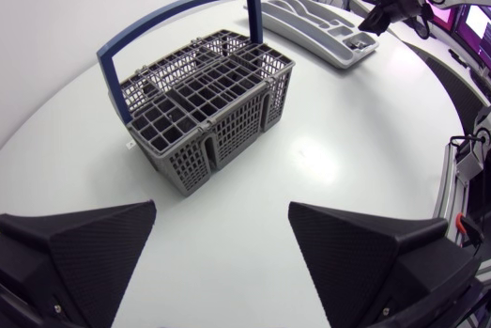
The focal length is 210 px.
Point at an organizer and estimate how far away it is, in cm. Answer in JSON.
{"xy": [217, 121], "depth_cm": 22.2}
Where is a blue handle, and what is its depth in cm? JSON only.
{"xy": [157, 17], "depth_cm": 16.3}
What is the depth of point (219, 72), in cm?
25.2
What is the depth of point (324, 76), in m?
0.420
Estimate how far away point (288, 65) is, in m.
0.256
